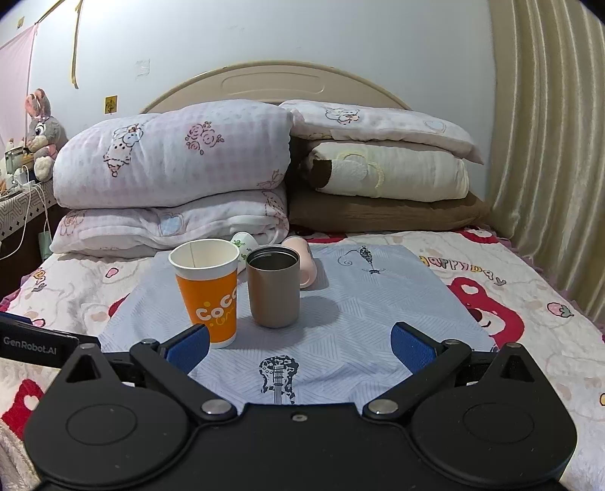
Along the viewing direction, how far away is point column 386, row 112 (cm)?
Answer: Looks like 69.1 centimetres.
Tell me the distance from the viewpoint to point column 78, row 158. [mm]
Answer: About 481 millimetres from the camera.
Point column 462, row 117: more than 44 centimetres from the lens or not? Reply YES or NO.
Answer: YES.
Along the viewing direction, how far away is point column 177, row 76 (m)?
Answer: About 0.925 metres from the camera.
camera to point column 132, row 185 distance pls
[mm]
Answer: Looks like 531 millimetres.
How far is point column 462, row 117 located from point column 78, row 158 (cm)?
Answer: About 149.4 centimetres, straight-line.
